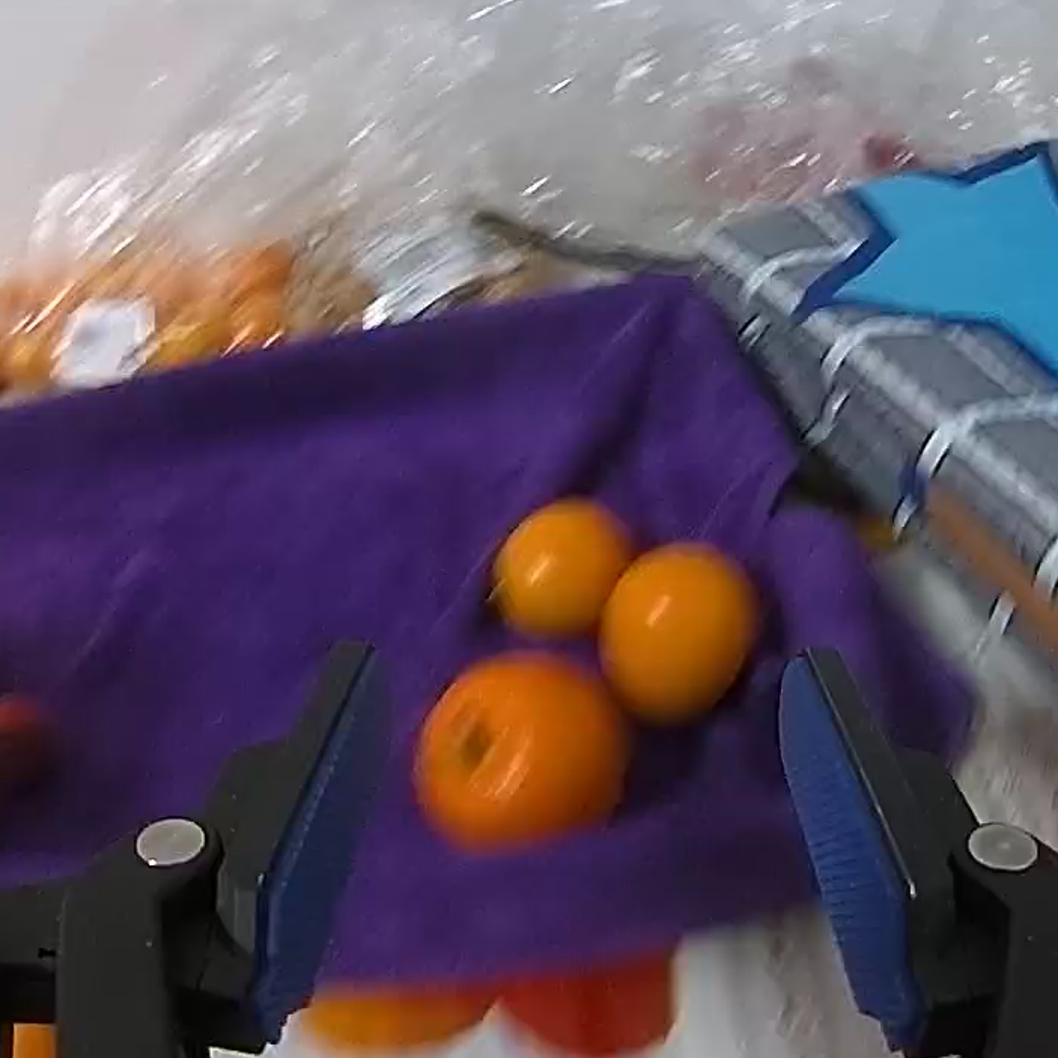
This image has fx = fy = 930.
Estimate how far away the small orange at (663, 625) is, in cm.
20.3
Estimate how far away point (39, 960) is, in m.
0.061
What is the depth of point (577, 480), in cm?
27.4
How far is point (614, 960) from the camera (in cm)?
16.9
